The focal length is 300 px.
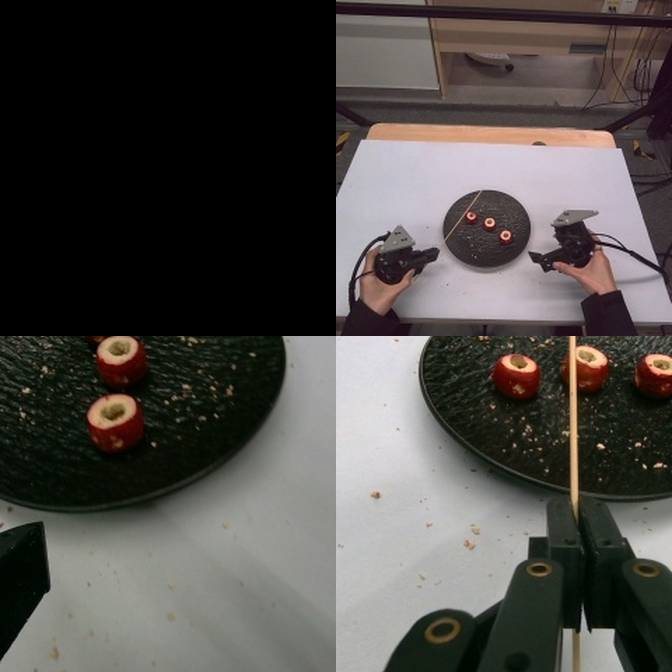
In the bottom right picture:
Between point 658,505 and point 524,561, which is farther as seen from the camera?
point 658,505

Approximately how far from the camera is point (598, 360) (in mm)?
194

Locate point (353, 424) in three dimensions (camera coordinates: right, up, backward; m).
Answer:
(-0.086, 0.046, -0.187)

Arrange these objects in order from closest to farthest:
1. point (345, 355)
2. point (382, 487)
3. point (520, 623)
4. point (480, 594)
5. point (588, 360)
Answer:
1. point (520, 623)
2. point (480, 594)
3. point (382, 487)
4. point (588, 360)
5. point (345, 355)

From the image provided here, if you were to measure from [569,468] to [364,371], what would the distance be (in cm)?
15.7

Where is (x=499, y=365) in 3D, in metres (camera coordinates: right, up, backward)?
(-0.002, 0.083, -0.184)

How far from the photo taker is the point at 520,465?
148 mm

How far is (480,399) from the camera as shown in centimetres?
18.6

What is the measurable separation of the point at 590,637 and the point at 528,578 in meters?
0.071

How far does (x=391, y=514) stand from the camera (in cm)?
15.5

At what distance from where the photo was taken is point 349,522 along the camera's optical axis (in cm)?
15.1

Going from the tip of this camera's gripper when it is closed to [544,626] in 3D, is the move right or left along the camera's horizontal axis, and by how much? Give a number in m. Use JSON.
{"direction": "left", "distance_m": 0.017}

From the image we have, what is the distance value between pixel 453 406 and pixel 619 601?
5.43 inches

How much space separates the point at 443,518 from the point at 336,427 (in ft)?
0.289

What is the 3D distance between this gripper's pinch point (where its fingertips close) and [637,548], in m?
0.059

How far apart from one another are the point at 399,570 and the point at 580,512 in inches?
3.43

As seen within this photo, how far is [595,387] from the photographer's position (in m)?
0.199

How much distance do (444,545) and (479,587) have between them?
26 mm

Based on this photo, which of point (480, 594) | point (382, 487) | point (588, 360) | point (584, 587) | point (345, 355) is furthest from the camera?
point (345, 355)

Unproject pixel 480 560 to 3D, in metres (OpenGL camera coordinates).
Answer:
(-0.010, -0.026, -0.143)

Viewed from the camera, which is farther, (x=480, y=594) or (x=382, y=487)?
(x=382, y=487)

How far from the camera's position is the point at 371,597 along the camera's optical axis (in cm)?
13.2

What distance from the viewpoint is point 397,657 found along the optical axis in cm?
5.3

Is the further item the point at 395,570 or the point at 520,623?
the point at 395,570

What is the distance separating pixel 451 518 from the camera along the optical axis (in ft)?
0.506

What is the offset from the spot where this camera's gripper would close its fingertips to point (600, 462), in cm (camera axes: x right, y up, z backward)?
(2.9, 3.0, -5.1)

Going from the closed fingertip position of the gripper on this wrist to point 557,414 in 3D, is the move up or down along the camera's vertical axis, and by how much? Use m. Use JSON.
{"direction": "up", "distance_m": 0.063}
